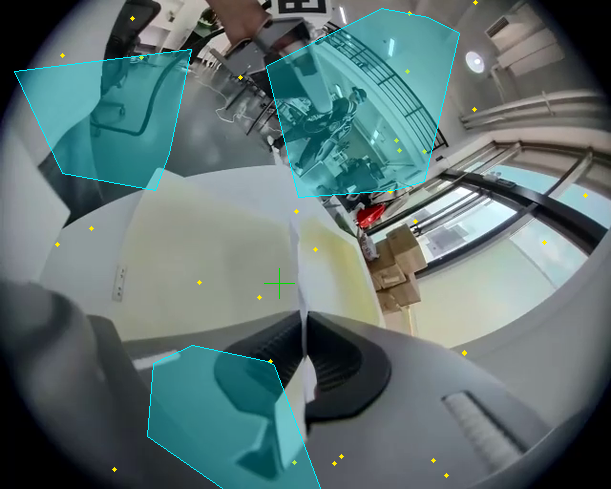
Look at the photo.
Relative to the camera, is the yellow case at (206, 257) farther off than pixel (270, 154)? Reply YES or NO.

NO

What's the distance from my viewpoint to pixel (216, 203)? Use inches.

Depth: 8.2 inches.

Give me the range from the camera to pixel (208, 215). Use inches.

The camera is 7.5 inches from pixel (208, 215).

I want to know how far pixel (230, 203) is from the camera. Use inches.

It's 9.1 inches away.

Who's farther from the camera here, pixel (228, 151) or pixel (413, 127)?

Pixel (413, 127).

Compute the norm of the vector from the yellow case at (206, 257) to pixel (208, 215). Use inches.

About 2.6 inches apart.

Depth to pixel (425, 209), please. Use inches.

Its depth is about 82.6 inches.

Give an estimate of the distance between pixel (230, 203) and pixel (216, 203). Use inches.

I get 1.0 inches.

